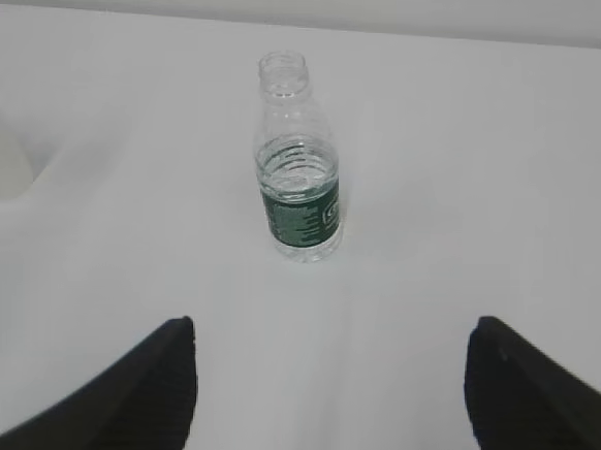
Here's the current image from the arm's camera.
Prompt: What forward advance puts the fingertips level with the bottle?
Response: ~23.4 cm

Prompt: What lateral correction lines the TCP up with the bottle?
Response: left: 1.6 cm

